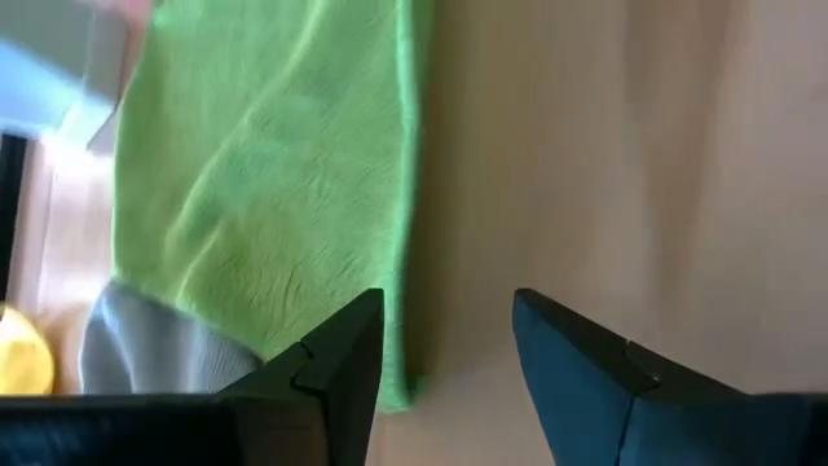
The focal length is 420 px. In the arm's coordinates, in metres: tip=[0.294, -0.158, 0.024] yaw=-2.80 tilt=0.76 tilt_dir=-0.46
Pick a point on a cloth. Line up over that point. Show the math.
Cloth: at (153, 351)
Where the gripper would land: (506, 308)
Gap right in the picture ≈ -0.191 m
Gap up in the picture ≈ -0.022 m
Picture right, in the arm's axes = (cos(yaw), sin(yaw)) = (cos(-2.80), sin(-2.80)) = (-0.942, -0.335)
Picture up, in the arm's axes = (-sin(yaw), cos(yaw)) = (0.335, -0.942)
Move = gap right * picture right + gap up * picture up = -0.191 * (-0.942, -0.335) + (-0.022) * (0.335, -0.942) = (0.173, 0.085) m
Goal = tip + move = (0.294, -0.158) + (0.173, 0.085) = (0.467, -0.073) m
Length of the move = sqrt(0.173^2 + 0.085^2) = 0.193 m
Lined up before the move (within 0.02 m)? 0.193 >= 0.02, so no
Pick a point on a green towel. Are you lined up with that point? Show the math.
Green towel: at (265, 162)
Where the gripper would land: (506, 308)
Gap right in the picture ≈ -0.112 m
Gap up in the picture ≈ 0.070 m
Picture right, in the arm's axes = (cos(yaw), sin(yaw)) = (cos(-2.80), sin(-2.80)) = (-0.942, -0.335)
Picture up, in the arm's axes = (-sin(yaw), cos(yaw)) = (0.335, -0.942)
Move = gap right * picture right + gap up * picture up = -0.112 * (-0.942, -0.335) + 0.070 * (0.335, -0.942) = (0.129, -0.028) m
Goal = tip + move = (0.294, -0.158) + (0.129, -0.028) = (0.423, -0.186) m
Length of the move = sqrt(0.129^2 + (-0.028)^2) = 0.132 m
Lined up (within 0.02 m)? 0.132 >= 0.02, so no
